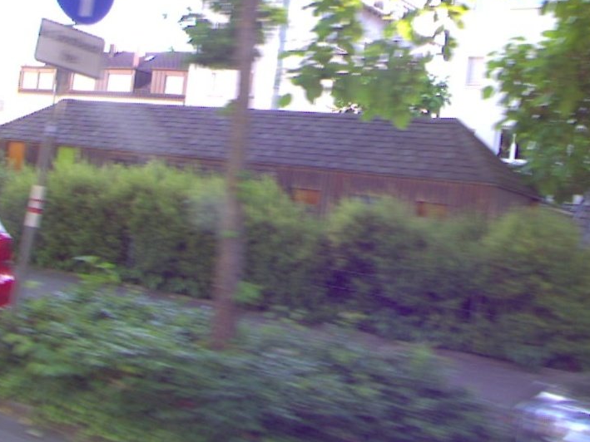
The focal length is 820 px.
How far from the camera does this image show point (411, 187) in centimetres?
1101

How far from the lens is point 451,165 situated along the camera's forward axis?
35.9ft

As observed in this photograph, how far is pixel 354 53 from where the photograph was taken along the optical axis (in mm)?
8834

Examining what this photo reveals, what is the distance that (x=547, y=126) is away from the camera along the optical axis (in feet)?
39.9

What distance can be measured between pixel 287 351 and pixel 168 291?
527cm

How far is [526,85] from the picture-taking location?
12693mm

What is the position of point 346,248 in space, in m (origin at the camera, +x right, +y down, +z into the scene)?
(0.62, 0.31, 9.83)

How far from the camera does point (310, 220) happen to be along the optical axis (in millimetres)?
10538

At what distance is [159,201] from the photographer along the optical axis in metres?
11.1

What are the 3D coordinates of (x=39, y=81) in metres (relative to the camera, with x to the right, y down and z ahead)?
(-18.25, -9.59, 59.01)

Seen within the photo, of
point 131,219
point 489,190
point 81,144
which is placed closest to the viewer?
point 489,190

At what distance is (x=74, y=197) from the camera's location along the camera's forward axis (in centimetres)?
1200

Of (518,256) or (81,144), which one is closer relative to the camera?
(518,256)

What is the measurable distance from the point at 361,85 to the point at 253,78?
3509 millimetres

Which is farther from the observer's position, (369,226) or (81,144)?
(81,144)

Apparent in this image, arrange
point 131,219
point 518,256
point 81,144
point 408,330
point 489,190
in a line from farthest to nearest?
point 81,144, point 131,219, point 489,190, point 408,330, point 518,256

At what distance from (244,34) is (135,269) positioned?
21.1 ft

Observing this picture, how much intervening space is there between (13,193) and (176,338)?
7284 millimetres

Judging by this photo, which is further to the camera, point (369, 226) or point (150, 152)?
point (150, 152)

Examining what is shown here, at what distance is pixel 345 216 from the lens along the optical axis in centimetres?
1002

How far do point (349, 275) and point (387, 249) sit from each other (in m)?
0.95

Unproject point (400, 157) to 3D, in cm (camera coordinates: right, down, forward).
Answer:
(147, -86, 1141)

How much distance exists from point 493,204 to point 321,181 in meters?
2.55
